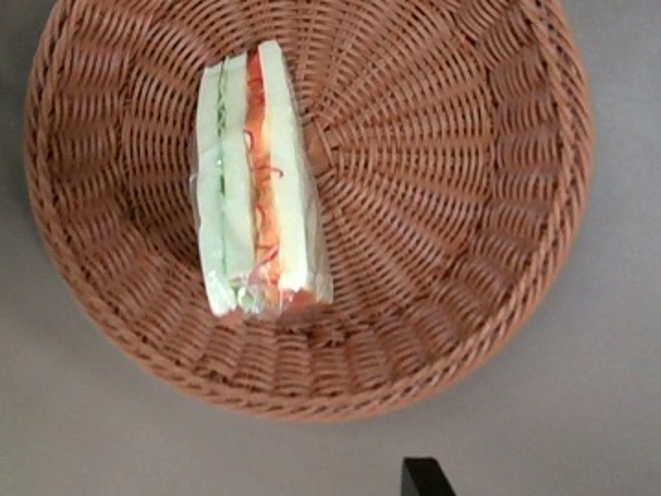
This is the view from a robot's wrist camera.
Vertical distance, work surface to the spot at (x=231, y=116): 2.3 in
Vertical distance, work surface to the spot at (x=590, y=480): 0.0 in
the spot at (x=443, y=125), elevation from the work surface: 0.8 in
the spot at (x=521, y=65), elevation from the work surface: 1.6 in
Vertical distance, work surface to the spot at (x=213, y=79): 1.4 in
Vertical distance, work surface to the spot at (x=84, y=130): 1.3 in
